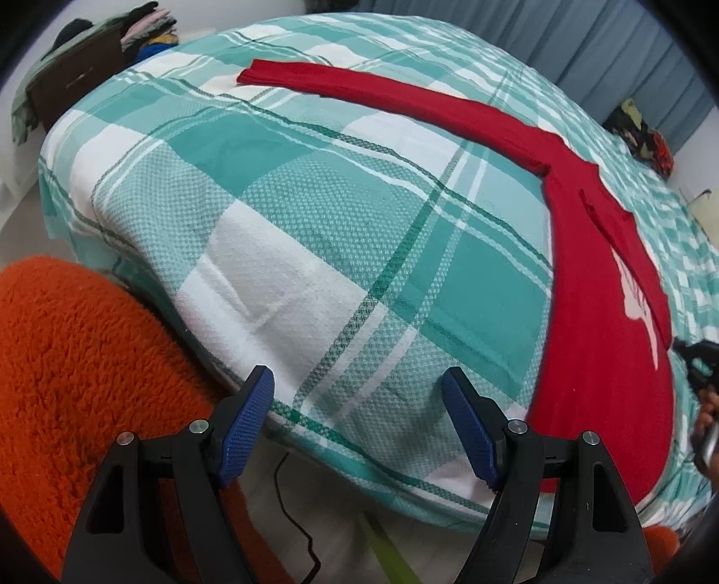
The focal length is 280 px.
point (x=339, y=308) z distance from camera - 4.5 in
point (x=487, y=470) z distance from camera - 2.4 in
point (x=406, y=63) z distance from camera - 11.6 in
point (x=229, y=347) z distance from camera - 4.3 in
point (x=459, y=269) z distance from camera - 5.3 in
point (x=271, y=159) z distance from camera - 5.3 in
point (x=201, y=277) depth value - 4.3 in
